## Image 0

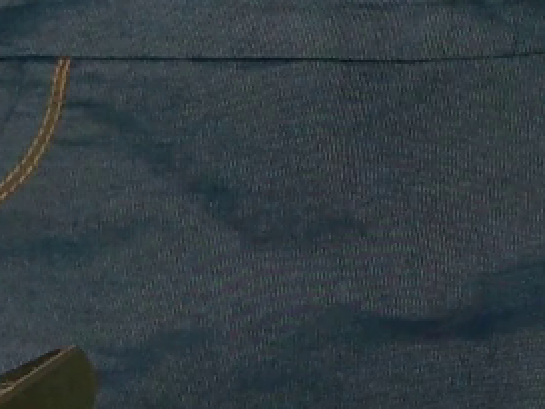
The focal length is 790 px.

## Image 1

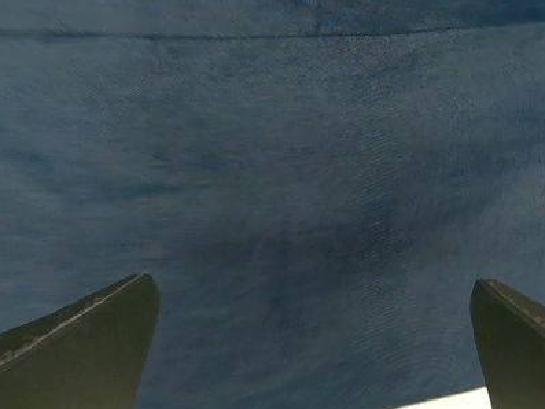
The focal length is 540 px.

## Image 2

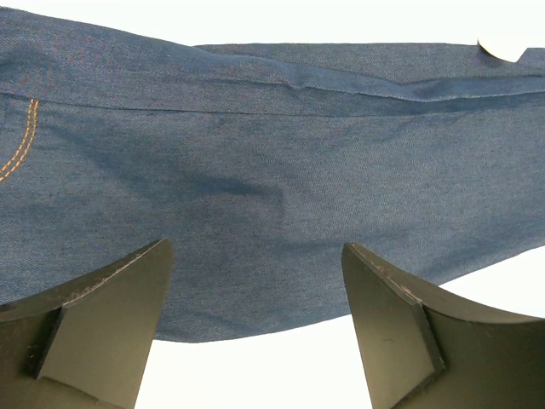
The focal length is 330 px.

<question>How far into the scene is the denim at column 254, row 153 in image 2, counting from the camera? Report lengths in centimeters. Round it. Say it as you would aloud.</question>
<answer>twenty-five centimetres</answer>
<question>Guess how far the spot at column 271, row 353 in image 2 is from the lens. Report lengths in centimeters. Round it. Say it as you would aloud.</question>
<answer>thirty centimetres</answer>
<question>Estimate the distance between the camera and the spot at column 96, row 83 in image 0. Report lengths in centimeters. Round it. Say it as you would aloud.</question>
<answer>thirty-two centimetres</answer>
